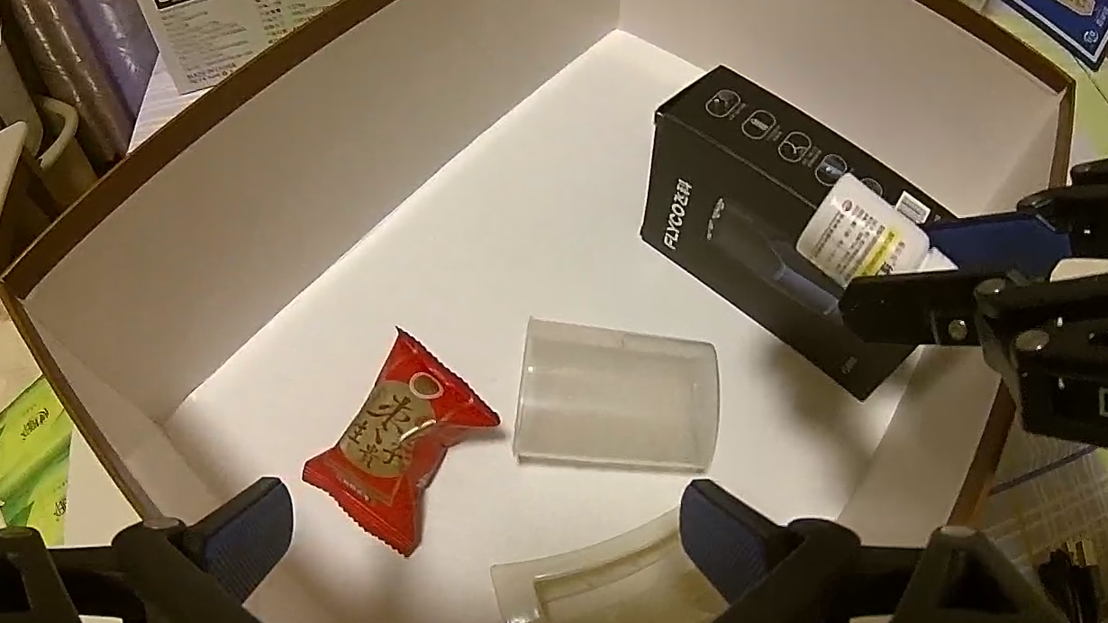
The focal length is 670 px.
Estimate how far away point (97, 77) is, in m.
1.185
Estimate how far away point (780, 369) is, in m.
0.260
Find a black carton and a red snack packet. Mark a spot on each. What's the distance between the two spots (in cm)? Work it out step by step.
Black carton: at (741, 169), depth ≈ 21.9 cm
Red snack packet: at (416, 408), depth ≈ 22.8 cm
Difference across the image ≈ 14.0 cm
Depth difference = 22.8 - 21.9 = 0.9 cm
Straight-line distance = √(difference across the image² + depth difference²) = √(14.0² + 0.9²) = 14.0 cm
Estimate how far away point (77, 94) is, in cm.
118.7
